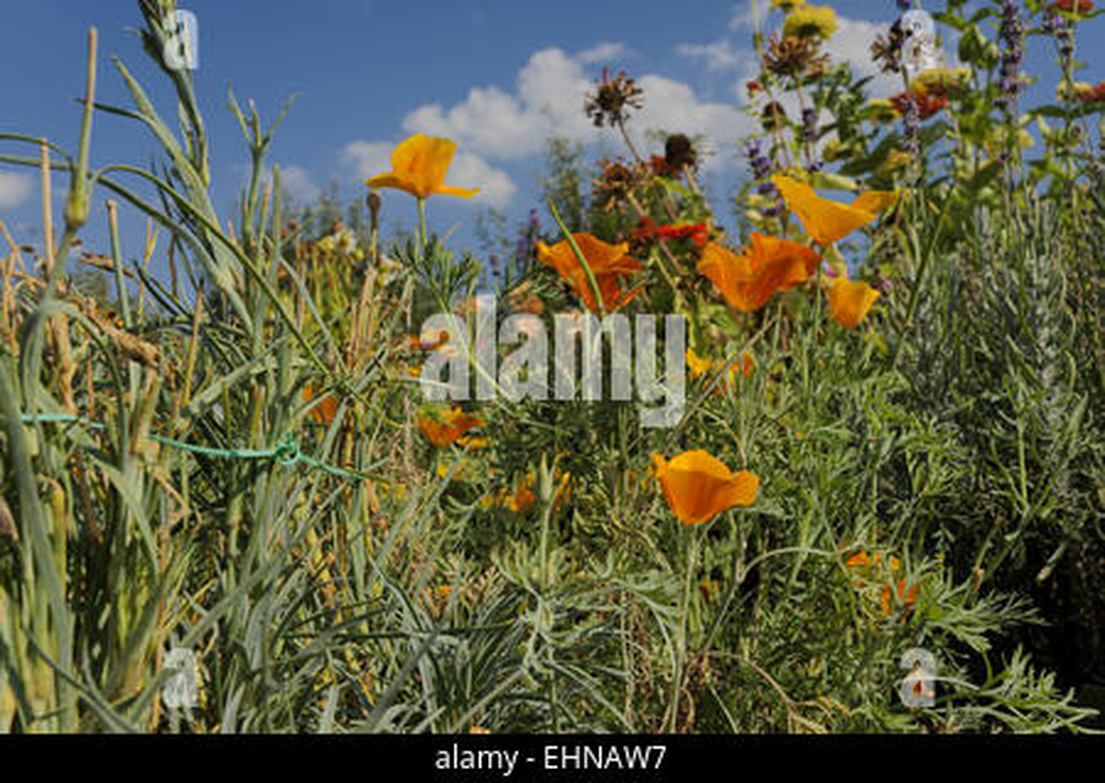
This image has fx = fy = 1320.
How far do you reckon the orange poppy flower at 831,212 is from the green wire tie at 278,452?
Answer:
Roughly 33.0 cm.
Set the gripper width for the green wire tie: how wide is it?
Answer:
Roughly 0.3 cm.
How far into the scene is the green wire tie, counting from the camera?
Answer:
Roughly 56.6 cm.
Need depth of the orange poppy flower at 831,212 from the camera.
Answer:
Roughly 71.6 cm.
